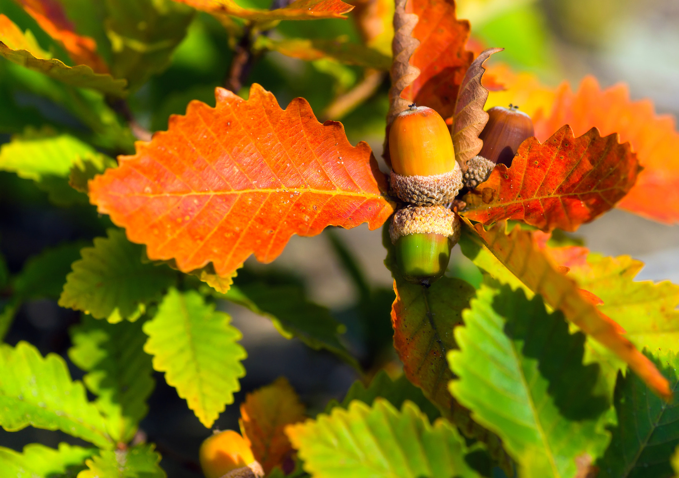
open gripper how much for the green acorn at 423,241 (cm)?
I'd say 1.5 centimetres.
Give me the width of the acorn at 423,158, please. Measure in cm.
Around 1.5 centimetres, I'd say.
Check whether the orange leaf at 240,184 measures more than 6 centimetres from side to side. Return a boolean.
false
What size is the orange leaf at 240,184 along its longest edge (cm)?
6.3 centimetres.
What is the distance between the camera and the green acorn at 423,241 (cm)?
I'd say 15.8 centimetres.
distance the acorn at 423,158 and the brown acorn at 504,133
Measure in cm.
Best guess: 2.6 centimetres.
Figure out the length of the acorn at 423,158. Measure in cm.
About 2.3 centimetres, I think.
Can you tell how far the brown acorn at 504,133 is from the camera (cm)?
Around 16.9 centimetres.
